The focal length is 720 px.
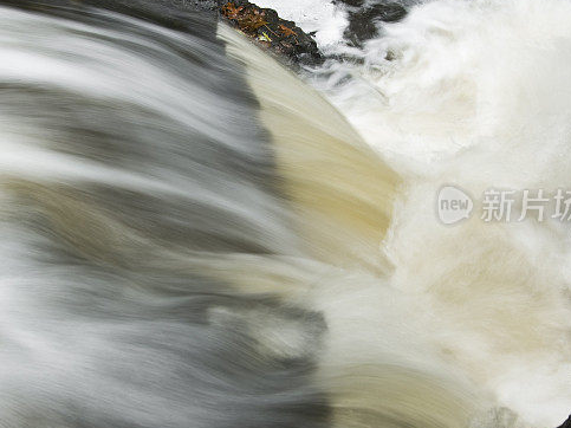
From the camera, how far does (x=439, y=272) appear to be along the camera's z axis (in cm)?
416

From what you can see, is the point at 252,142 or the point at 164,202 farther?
the point at 252,142

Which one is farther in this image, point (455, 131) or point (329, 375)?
point (455, 131)

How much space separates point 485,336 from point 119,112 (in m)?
2.35

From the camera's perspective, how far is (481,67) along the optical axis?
6.07 meters

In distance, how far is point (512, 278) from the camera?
4.21 metres

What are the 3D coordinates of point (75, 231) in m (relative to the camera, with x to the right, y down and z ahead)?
(-0.98, 0.08, 3.28)

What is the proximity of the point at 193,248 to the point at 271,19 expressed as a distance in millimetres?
2893

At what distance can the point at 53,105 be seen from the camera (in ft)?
12.8

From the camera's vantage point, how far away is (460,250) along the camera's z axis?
4.31m

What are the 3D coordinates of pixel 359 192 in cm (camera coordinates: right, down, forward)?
(45, -13, 441)

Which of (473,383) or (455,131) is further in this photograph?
(455,131)

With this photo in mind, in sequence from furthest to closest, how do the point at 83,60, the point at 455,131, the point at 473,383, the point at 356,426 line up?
the point at 455,131 > the point at 83,60 > the point at 473,383 > the point at 356,426

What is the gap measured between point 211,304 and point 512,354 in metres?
1.62

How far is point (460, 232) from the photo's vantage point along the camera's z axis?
4.40 meters

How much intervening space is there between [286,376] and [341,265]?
3.15 ft

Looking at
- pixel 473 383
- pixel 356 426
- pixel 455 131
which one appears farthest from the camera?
pixel 455 131

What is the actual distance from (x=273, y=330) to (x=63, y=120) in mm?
1660

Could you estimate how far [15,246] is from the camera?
10.1 feet

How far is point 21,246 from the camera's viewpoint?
3077 mm

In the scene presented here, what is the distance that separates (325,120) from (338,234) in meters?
1.10

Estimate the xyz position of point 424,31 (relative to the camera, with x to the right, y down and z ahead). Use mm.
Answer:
(1263, -1664, 6620)

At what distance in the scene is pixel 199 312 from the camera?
3.21 meters
